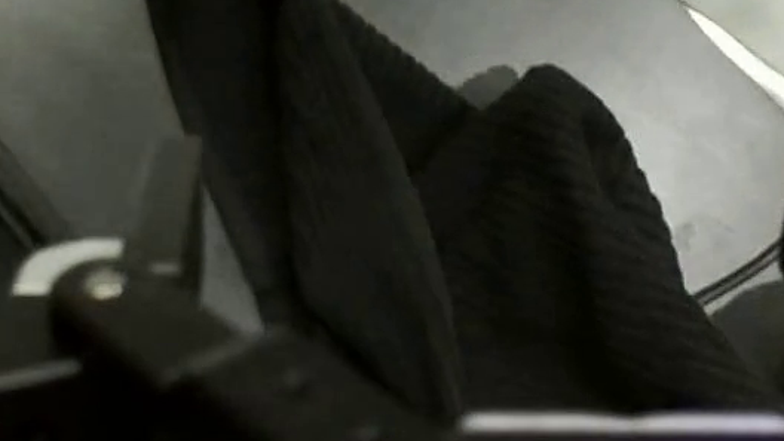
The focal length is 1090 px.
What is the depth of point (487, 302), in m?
0.421
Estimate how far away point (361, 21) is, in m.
0.473
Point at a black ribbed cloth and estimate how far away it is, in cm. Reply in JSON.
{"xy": [452, 242], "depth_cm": 43.4}
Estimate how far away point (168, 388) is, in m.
0.094
